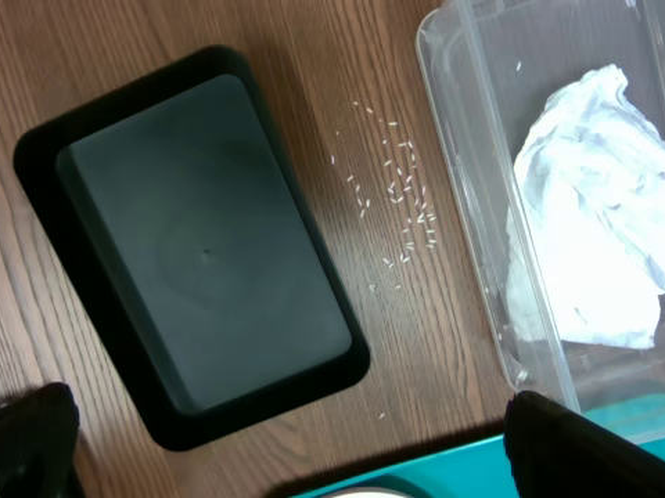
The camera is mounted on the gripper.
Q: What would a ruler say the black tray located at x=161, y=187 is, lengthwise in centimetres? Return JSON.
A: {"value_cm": 28.6}
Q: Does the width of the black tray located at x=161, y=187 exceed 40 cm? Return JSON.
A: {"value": false}
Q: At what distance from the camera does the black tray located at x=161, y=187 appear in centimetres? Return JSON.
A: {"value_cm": 36.5}
